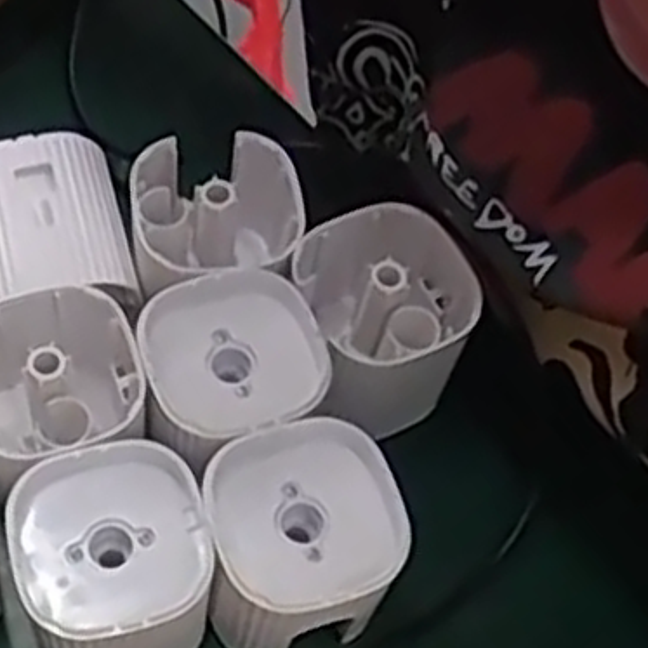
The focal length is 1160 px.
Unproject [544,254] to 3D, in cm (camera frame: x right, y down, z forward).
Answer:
(6.0, -1.9, 32.4)

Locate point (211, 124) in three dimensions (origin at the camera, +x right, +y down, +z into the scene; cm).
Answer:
(-4.8, -8.4, 48.8)

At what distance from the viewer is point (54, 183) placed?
381mm

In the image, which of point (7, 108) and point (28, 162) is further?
point (7, 108)

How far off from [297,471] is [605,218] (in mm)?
111

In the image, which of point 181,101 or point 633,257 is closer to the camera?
point 633,257

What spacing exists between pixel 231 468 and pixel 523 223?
4.27 inches

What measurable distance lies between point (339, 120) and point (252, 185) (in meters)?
0.07

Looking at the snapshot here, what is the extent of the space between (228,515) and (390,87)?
0.17 meters

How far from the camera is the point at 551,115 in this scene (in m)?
0.30

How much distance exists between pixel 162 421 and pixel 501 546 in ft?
0.41

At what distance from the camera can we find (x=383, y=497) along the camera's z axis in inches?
13.16

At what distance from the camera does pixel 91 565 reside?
31.9cm

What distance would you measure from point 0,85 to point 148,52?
0.07 m

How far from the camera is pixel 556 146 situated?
30.7cm

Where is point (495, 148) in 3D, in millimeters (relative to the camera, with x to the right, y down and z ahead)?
(46, -47, 315)

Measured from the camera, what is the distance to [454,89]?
31.2cm

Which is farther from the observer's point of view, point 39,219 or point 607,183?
point 39,219

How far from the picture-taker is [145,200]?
14.76 inches

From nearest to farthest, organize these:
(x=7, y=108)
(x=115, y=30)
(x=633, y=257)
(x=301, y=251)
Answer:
(x=633, y=257)
(x=301, y=251)
(x=7, y=108)
(x=115, y=30)

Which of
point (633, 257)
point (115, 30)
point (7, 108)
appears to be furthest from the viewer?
point (115, 30)

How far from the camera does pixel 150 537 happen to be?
0.32m

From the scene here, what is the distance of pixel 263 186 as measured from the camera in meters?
0.40
